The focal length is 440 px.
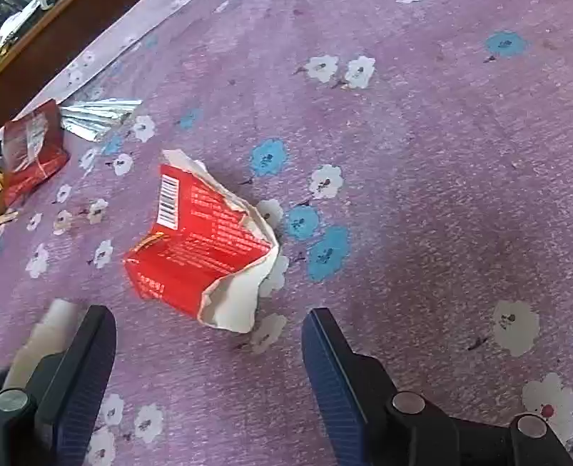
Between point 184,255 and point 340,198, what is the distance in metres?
0.085

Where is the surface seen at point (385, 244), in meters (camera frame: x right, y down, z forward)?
(0.043, 0.005, 0.185)

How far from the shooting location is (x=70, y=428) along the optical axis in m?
0.072

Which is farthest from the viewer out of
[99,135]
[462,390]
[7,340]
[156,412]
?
[99,135]

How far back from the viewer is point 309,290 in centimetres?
19.3

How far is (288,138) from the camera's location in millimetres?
254

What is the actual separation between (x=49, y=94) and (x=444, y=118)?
0.556 metres

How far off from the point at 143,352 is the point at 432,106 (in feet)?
0.647

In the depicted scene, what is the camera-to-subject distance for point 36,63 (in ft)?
2.241

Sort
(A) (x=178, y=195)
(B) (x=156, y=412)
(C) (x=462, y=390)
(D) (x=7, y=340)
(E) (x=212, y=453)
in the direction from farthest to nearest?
1. (D) (x=7, y=340)
2. (A) (x=178, y=195)
3. (B) (x=156, y=412)
4. (E) (x=212, y=453)
5. (C) (x=462, y=390)

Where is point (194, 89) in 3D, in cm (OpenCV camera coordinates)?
(-7.4, -11.8, 34.1)

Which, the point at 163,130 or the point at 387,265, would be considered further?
the point at 163,130

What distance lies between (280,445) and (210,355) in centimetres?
5.9

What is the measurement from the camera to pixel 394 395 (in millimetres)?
85

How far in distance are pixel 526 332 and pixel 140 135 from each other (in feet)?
1.020

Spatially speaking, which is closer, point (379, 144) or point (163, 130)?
point (379, 144)

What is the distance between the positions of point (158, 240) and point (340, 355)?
0.169 metres

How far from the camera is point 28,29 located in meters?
0.655

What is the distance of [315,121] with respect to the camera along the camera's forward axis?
249 millimetres

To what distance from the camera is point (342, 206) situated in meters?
0.209

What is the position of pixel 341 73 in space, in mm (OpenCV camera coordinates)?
(37, -98, 260)

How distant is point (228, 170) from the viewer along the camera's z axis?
10.45 inches

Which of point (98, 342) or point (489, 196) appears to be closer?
point (98, 342)
